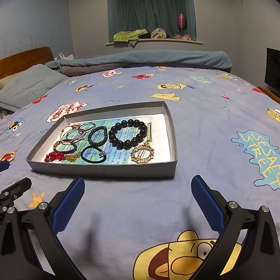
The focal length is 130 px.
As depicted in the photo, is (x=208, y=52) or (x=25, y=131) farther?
(x=208, y=52)

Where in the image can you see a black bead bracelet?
(128, 134)

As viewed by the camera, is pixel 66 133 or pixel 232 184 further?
pixel 66 133

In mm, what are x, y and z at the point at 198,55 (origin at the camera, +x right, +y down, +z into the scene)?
(507, -716, 885)

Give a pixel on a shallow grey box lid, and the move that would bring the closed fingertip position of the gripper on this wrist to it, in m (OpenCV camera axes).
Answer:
(103, 171), offset (-0.048, 0.006, 0.049)

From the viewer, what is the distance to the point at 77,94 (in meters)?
0.59

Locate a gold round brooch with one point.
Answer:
[142, 154]

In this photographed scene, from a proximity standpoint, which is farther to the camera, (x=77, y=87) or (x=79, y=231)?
(x=77, y=87)

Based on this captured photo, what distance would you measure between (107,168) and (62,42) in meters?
2.40

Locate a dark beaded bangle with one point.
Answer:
(97,134)

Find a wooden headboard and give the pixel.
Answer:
(9, 62)

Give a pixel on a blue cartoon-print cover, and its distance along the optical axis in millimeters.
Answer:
[213,140], 230 millimeters

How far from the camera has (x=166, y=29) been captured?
76.36 inches

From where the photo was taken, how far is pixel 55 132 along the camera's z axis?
0.31 meters

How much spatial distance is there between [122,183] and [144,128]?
0.13m

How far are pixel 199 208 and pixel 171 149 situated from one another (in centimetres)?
10.6

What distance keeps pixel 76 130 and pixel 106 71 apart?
740 mm

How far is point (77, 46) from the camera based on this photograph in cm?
178.0

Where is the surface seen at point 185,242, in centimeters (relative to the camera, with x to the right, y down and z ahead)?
(4.9, 10.7, 10.2)

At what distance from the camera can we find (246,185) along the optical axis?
142mm

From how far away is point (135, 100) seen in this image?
0.42 m

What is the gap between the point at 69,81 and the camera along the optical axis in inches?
34.14

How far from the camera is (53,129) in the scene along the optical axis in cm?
30.6
